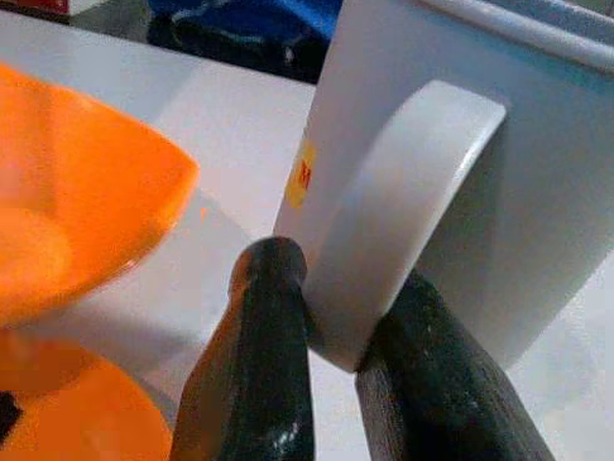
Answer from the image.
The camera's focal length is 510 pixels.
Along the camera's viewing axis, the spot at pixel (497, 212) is 9.8 cm out.
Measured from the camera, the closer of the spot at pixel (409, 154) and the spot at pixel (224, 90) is the spot at pixel (409, 154).
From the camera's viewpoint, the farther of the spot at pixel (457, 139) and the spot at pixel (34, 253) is the spot at pixel (34, 253).
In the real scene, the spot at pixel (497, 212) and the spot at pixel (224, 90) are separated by 41.0 cm, point to point.
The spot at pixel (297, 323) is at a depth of 6.8 cm.
